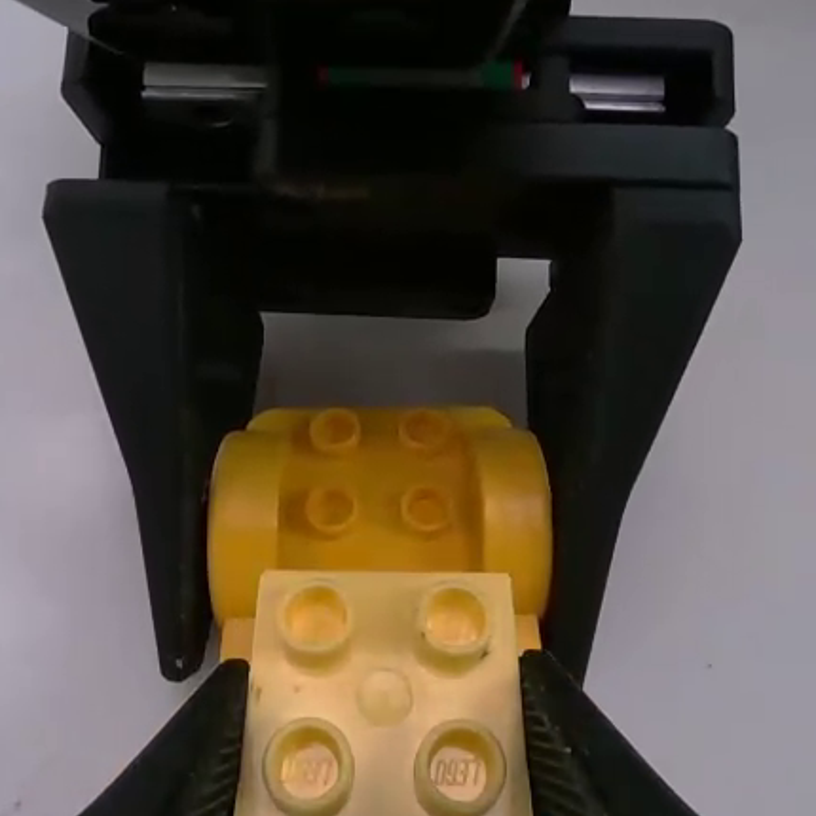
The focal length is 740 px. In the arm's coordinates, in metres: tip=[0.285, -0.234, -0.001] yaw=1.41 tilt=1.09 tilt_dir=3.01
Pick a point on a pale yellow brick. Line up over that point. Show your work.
Pale yellow brick: at (386, 725)
Spot straight below the gripper: (390, 697)
Error right in the image ≈ 0.000 m
Error up in the image ≈ -0.005 m
Image right, in the arm's axes = (cos(yaw), sin(yaw)) = (cos(1.41), sin(1.41)) = (0.160, 0.987)
Image up, in the arm's axes = (-sin(yaw), cos(yaw)) = (-0.987, 0.160)
Move = error right × image right + error up × image up = 0.000 × (0.160, 0.987) + (-0.005) × (-0.987, 0.160) = (0.005, -0.001) m
Target = tip + move = (0.285, -0.234) + (0.005, -0.001) = (0.290, -0.235) m
Length of the move = √(0.005² + (-0.001)²) = 0.005 m
Lined up before the move (within 0.02 m)? 0.005 < 0.02, so yes
